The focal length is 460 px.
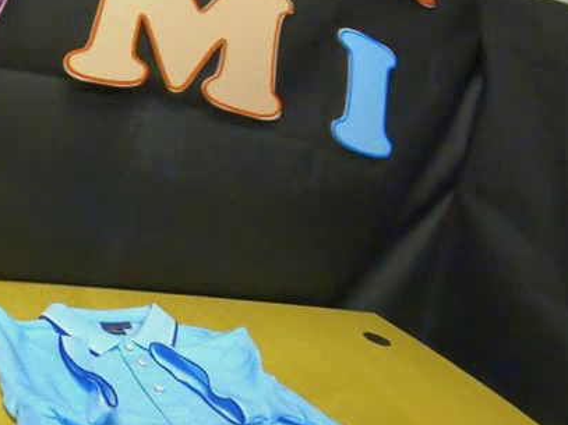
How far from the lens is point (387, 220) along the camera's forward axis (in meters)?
0.878

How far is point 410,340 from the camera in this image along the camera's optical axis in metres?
0.757

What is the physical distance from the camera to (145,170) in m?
0.588

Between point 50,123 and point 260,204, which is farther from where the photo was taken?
point 260,204

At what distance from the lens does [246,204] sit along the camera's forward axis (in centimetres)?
68.8

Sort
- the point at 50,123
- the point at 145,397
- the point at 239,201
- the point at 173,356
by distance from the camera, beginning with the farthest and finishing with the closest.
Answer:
1. the point at 239,201
2. the point at 50,123
3. the point at 173,356
4. the point at 145,397

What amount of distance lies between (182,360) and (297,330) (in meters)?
0.263

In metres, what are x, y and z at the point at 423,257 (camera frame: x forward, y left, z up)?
(0.893, -0.290, -0.083)

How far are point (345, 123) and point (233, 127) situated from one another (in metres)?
0.221

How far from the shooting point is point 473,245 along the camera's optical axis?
35.73 inches

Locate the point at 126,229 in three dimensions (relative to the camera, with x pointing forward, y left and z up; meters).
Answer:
(0.589, 0.215, -0.023)

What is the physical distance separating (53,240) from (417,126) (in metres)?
0.737

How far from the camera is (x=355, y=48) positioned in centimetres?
76.9

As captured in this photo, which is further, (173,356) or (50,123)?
(50,123)

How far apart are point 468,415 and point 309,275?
1.286 ft

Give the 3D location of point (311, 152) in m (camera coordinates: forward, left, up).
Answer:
(0.741, -0.051, 0.113)

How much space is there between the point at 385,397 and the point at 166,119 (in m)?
0.484

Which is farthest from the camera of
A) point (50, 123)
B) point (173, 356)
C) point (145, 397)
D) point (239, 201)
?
point (239, 201)

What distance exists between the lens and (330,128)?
757 millimetres

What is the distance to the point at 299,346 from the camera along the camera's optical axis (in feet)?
1.830

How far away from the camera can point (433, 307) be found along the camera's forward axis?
2.874 feet

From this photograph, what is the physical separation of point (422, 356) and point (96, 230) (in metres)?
0.552
